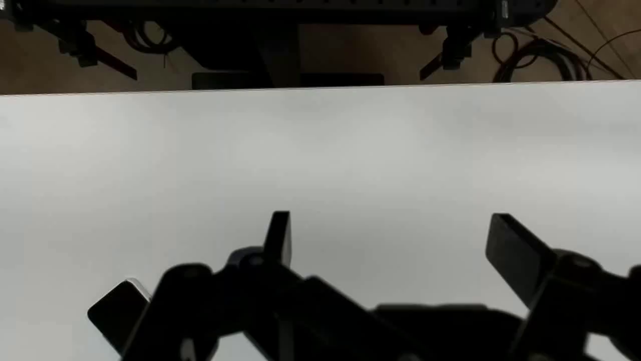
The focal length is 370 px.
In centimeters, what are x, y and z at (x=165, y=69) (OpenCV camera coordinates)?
(-52.9, -37.9, 123.9)

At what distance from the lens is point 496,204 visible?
0.49m

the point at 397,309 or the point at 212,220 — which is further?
the point at 212,220

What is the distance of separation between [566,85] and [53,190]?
2.197 ft

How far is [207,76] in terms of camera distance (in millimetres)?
1120

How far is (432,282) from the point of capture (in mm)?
485

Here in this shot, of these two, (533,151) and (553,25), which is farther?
(553,25)

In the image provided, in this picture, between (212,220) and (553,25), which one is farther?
(553,25)

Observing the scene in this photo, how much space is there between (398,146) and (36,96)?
17.80 inches

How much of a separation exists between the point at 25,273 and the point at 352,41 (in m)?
1.08

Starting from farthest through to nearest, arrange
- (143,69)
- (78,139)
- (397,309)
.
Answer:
(143,69), (78,139), (397,309)

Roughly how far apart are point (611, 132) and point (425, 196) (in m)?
0.26

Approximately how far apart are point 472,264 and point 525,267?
1.261 feet

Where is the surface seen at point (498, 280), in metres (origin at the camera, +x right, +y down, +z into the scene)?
(0.234, 0.130, 0.489)

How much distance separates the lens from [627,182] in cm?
49.4

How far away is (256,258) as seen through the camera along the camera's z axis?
11.6 cm

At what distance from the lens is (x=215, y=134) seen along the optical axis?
0.46 m

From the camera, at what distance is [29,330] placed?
1.511 feet

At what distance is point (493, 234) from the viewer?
157 mm

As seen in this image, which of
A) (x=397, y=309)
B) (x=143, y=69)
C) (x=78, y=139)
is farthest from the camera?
(x=143, y=69)

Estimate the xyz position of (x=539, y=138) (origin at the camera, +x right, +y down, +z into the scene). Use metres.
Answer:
(0.286, -0.058, 0.485)

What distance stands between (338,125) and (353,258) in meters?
0.17

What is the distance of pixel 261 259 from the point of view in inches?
4.56
